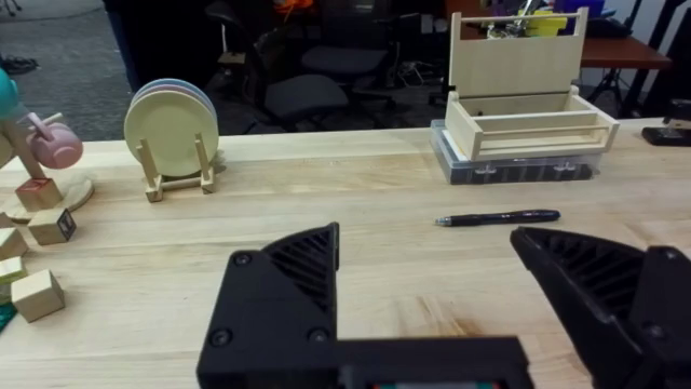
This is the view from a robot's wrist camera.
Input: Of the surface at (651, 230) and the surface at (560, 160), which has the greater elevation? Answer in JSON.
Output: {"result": "surface at (560, 160)"}
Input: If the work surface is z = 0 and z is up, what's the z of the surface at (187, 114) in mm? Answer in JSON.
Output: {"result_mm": 74}
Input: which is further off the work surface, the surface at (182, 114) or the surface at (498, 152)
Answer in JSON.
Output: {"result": "surface at (182, 114)"}
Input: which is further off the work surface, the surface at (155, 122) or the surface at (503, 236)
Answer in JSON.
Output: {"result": "surface at (155, 122)"}
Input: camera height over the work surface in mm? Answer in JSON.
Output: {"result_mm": 296}
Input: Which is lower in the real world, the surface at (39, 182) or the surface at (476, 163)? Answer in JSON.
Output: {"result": "surface at (476, 163)"}
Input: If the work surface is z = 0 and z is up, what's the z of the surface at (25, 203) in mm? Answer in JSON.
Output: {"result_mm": 19}
